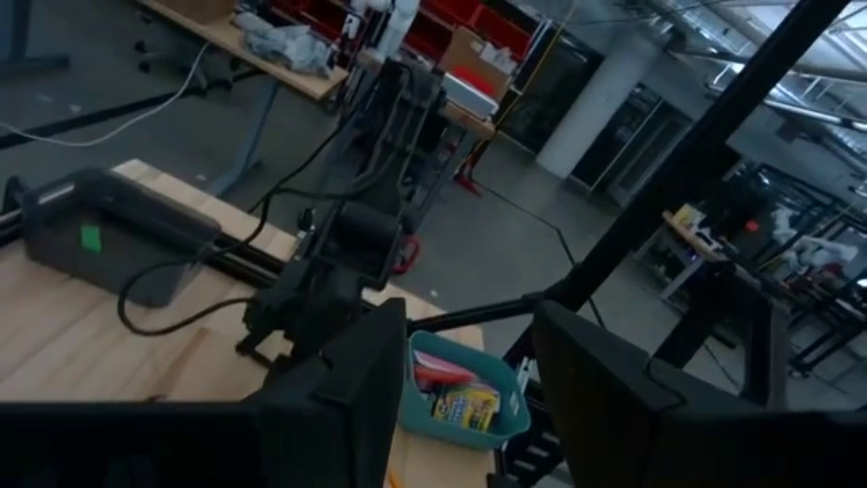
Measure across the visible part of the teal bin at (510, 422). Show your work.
Physical size ≈ 15.5 cm
Edge pixels: (452, 443), (477, 351)
Apparent size = √((477 − 452)² + (443 − 351)²) = 95 px
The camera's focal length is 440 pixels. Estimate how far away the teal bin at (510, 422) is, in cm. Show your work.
Distance = focal length × physical size / apparent size = 440 × 15.5 / 95 = 71.8 cm
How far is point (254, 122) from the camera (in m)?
2.382
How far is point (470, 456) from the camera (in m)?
0.663
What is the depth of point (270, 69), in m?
1.928
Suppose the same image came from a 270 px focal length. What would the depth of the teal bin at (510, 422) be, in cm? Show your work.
Distance = focal length × physical size / apparent size = 270 × 15.5 / 95 = 44.1 cm
